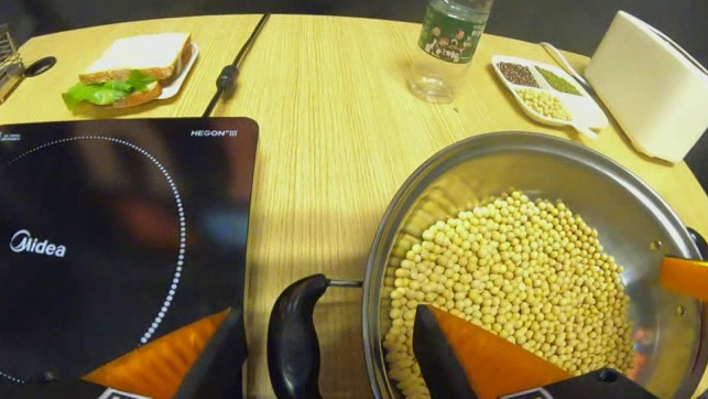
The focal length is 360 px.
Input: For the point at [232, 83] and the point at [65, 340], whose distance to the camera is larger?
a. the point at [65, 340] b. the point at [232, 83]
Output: b
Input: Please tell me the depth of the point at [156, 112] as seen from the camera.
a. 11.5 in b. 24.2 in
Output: a
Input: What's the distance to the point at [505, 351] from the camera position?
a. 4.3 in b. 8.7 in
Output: a
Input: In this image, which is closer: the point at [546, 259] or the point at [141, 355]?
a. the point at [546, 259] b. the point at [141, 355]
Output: b
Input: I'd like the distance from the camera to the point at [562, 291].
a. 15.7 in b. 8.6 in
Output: b
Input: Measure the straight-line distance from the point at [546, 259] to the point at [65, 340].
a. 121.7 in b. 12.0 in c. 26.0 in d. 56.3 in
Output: b
